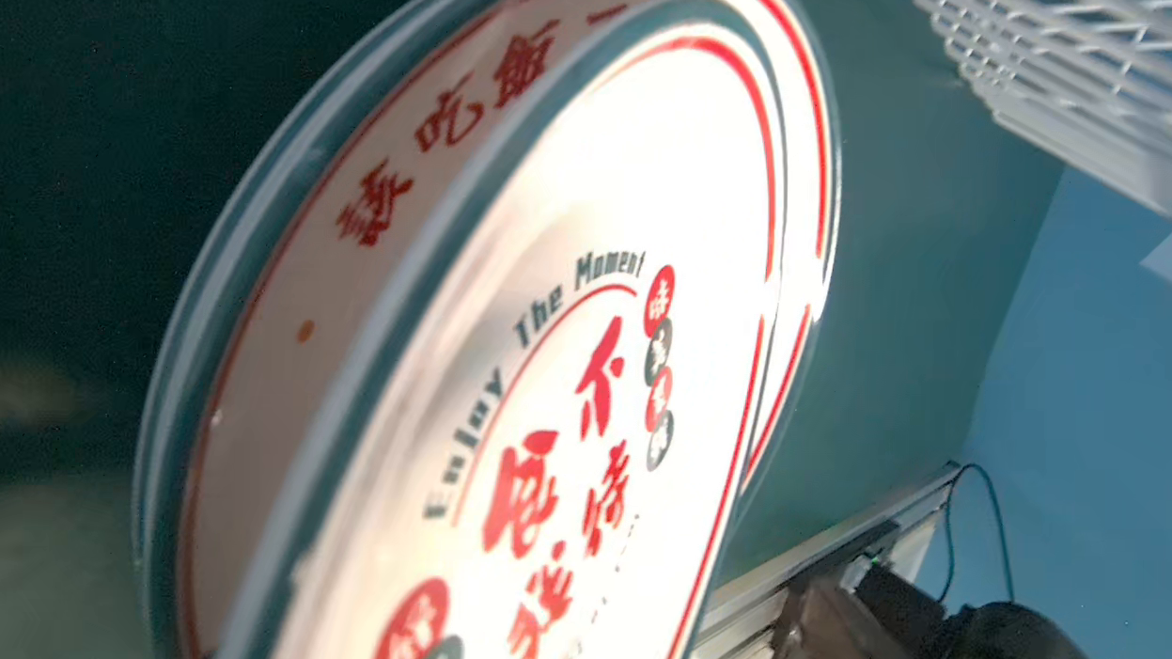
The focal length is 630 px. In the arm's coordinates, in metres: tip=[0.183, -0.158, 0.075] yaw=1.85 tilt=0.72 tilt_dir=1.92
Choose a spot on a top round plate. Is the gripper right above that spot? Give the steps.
Top round plate: pixel (600, 390)
Where the gripper would land: (344, 394)
Error right in the picture ≈ 0.045 m
Error up in the picture ≈ -0.003 m
Picture right, in the arm's axes = (cos(yaw), sin(yaw)) = (cos(1.85), sin(1.85)) = (-0.276, 0.961)
Picture up, in the arm's axes = (-sin(yaw), cos(yaw)) = (-0.961, -0.276)
Move = error right · picture right + error up · picture up = 0.045 · (-0.276, 0.961) + (-0.003) · (-0.961, -0.276) = (-0.010, 0.044) m
Target = tip + move = (0.183, -0.158) + (-0.010, 0.044) = (0.173, -0.114) m
Distance to move = √((-0.010)² + 0.044²) = 0.045 m
Lined up (within 0.02 m)? 0.045 ≥ 0.02, so no
